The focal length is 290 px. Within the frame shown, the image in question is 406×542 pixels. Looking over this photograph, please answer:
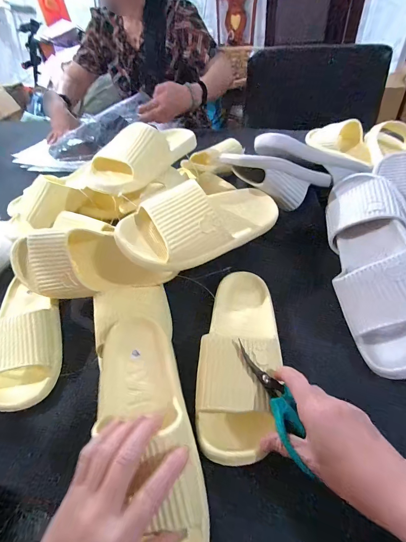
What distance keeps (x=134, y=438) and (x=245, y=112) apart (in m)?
1.306

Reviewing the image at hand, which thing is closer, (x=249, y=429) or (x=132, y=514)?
(x=132, y=514)

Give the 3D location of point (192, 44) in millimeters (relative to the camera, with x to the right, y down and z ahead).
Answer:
(-35, -756, 971)

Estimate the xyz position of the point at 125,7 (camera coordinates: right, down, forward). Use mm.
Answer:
(-263, -893, 985)

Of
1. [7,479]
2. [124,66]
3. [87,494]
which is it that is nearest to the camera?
[87,494]

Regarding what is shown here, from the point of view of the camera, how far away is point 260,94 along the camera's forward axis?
1197 mm

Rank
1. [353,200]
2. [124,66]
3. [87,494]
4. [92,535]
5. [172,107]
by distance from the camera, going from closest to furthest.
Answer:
[92,535], [87,494], [353,200], [172,107], [124,66]

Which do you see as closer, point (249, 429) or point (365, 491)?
point (365, 491)

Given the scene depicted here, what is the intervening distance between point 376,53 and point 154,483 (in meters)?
1.398

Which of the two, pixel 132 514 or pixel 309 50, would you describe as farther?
pixel 309 50

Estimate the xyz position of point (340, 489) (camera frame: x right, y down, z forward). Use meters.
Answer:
(0.116, 0.184, 0.244)

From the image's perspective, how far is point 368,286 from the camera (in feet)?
1.191

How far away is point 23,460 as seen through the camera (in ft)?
2.356

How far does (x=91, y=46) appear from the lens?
1.080 meters

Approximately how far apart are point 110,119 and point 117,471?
0.873 meters

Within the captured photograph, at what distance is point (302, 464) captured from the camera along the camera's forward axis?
27.7 cm

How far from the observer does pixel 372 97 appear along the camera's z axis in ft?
3.636

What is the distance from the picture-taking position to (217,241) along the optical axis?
41.1 cm

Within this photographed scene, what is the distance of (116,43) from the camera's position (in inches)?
41.74

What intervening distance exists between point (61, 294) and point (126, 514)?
290 mm

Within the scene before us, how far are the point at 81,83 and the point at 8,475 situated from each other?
131.3cm

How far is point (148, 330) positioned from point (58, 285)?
6.05 inches

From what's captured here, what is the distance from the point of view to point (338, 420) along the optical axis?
0.258 metres
